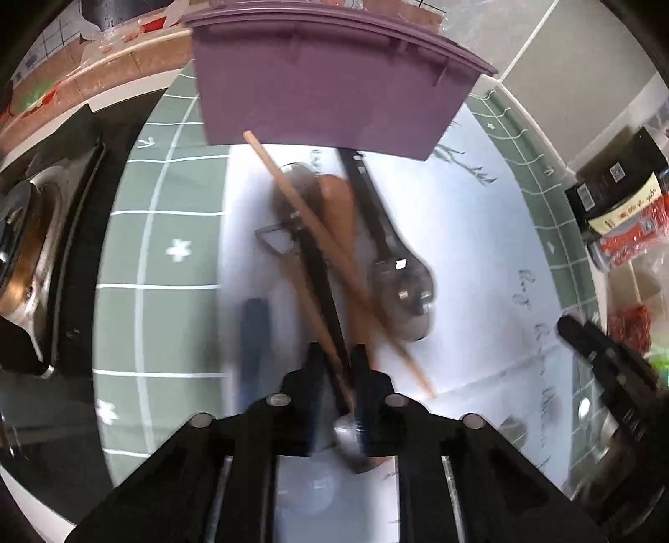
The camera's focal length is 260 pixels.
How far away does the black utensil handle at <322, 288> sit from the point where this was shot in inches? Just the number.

5.3

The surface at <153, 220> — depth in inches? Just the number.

5.0

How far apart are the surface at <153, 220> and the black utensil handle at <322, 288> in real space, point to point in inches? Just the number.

4.5

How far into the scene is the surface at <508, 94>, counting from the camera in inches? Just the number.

9.9

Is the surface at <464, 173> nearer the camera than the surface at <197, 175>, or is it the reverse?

surface at <197, 175>

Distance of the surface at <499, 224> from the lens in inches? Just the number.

7.8

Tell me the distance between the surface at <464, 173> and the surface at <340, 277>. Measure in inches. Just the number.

6.7

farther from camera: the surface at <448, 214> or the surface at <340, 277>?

surface at <448, 214>

